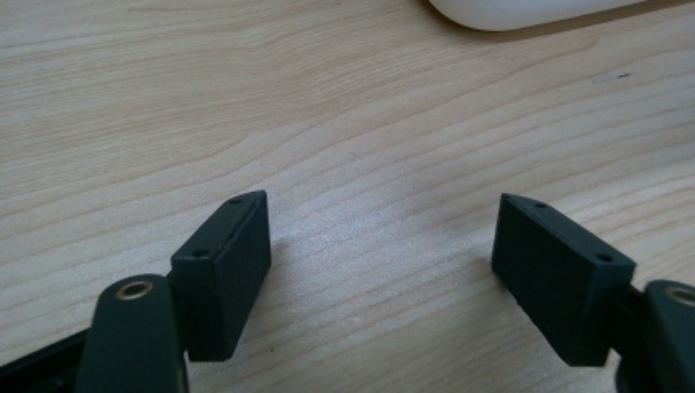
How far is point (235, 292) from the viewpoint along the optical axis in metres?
0.07

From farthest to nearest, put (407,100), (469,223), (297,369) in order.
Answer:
1. (407,100)
2. (469,223)
3. (297,369)

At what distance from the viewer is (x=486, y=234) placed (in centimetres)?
11.2

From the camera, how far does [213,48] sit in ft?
0.50

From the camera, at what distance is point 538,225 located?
0.240 ft

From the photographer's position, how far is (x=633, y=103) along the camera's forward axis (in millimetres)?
139

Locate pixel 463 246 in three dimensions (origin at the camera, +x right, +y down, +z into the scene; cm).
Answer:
(3.6, 1.5, 11.0)

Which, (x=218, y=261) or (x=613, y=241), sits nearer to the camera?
(x=218, y=261)

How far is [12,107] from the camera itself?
0.445ft

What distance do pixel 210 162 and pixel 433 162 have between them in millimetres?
78

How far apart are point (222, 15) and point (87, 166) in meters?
0.09

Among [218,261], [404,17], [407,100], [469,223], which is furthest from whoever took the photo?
[404,17]

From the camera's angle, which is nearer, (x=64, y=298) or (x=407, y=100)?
(x=64, y=298)

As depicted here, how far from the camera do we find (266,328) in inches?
3.87

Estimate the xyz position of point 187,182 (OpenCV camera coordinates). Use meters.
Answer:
(-0.054, -0.005, 0.120)

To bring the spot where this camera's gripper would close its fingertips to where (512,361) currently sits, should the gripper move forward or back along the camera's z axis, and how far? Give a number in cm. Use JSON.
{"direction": "back", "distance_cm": 1.9}

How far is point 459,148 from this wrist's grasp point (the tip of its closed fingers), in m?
0.04

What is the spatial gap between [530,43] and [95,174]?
0.594 ft

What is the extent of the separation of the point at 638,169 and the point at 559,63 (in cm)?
5.5

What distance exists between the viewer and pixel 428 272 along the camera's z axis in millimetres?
106

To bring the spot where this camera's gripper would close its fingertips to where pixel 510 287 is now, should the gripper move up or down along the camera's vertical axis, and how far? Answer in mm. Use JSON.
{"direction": "down", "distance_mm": 18}

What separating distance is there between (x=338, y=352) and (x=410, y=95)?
0.10m

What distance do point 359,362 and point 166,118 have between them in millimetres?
110

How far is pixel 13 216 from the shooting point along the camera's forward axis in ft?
0.37

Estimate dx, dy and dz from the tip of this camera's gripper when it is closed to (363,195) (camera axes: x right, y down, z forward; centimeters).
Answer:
(-0.4, -0.8, 0.5)

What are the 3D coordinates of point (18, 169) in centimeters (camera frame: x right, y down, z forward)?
(-11.4, -1.0, 12.2)
